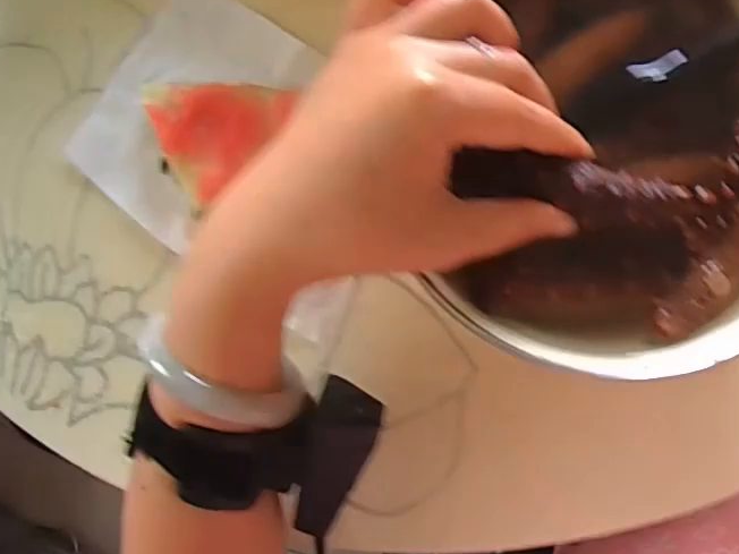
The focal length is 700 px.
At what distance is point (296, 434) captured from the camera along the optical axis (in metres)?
0.281

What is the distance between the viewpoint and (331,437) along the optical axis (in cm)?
28.8

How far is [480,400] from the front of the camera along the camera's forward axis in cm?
33.0

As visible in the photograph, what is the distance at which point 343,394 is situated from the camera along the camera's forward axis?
291mm

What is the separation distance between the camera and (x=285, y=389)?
0.274 meters

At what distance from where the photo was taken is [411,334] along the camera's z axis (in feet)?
1.105

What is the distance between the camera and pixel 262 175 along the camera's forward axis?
0.761ft

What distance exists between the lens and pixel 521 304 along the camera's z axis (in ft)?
0.868

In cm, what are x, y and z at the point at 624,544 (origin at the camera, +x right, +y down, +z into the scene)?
(14.0, 16.7, 38.3)

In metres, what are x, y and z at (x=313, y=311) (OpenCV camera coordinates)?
(-0.028, 0.017, 0.340)

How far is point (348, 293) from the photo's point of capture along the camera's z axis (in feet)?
1.116

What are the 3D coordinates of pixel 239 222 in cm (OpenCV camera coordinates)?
(-4.5, -1.7, 23.5)
